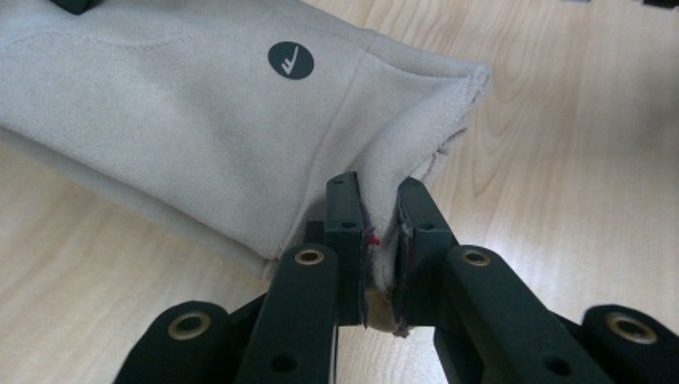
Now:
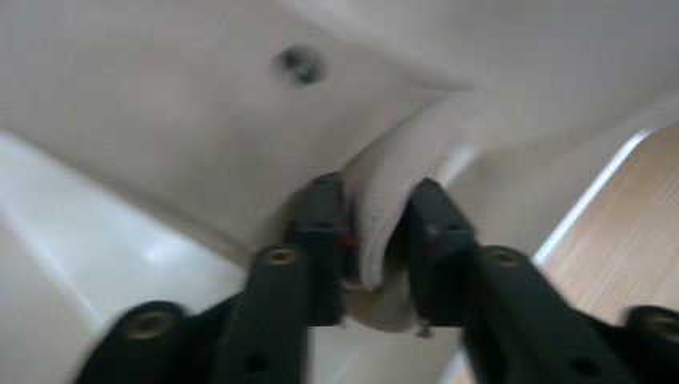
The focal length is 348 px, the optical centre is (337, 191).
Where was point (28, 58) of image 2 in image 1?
out of view
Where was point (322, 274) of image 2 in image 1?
on the gripper
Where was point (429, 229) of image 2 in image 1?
on the gripper
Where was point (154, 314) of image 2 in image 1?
on the gripper
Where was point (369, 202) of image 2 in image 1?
moved
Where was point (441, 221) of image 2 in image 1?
on the gripper
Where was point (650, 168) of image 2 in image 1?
out of view
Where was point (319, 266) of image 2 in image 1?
on the gripper
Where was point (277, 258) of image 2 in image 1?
on the gripper
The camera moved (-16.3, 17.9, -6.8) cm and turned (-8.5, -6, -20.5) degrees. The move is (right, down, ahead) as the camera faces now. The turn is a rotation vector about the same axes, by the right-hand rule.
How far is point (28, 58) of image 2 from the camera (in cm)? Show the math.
Match in image 1: out of view, so can't triangulate
Depth by eye ≈ 12.3 cm
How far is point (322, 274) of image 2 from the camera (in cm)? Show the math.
Match in image 1: it moves with the camera, so can't triangulate
Depth by eye ≈ 7.6 cm
